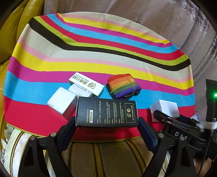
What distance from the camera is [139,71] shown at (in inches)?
11.27

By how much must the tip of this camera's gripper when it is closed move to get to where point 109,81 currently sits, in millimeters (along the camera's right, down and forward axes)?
(5, -62, 57)

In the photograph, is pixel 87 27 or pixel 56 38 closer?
pixel 56 38

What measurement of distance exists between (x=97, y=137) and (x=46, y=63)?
256mm

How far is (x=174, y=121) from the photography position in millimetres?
87

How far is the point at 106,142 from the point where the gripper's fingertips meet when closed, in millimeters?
54

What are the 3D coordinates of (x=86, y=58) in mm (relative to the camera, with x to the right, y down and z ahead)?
(-70, -120, 260)

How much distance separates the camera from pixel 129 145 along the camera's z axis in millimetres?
124

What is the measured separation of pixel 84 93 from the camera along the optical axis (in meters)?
0.152

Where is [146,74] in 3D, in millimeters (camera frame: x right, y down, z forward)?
(148, -74, 286)

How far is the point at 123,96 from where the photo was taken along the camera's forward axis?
177mm

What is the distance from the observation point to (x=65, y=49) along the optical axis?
0.872 feet

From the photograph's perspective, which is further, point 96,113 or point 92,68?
point 92,68

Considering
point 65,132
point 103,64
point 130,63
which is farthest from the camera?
point 130,63

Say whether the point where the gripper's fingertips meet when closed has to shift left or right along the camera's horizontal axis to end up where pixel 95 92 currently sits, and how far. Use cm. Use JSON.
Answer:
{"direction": "left", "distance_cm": 2.4}

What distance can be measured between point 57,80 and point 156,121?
0.253 metres

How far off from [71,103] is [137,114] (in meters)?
0.104

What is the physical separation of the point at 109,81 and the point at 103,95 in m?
0.036

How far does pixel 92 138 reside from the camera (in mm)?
135

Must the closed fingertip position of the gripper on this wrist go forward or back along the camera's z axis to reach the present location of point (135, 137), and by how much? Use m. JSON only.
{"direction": "forward", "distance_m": 0.020}

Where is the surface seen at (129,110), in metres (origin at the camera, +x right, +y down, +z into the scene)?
(0.030, 0.023, 0.107)

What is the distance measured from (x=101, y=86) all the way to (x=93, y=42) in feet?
0.954

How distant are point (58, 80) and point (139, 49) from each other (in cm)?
45.6

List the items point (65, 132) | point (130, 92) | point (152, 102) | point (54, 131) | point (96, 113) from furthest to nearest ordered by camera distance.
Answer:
1. point (152, 102)
2. point (130, 92)
3. point (54, 131)
4. point (96, 113)
5. point (65, 132)

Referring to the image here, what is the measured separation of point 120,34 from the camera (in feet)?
1.390

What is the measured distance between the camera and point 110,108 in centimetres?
10.3

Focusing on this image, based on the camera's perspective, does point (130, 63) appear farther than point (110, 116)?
Yes
